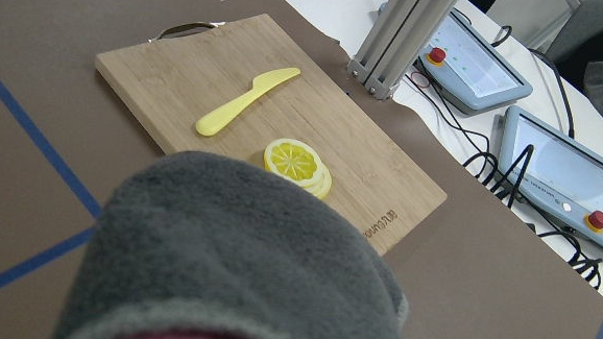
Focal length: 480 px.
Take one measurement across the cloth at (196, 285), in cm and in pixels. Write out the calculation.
True size ~ 9.1 cm
Edges: (73, 286), (396, 285)
Size in the image = sqrt((396 - 73)**2 + (286 - 285)**2) = 323 px
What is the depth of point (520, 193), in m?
0.763
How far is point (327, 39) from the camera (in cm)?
66.9
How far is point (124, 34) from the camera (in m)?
0.531
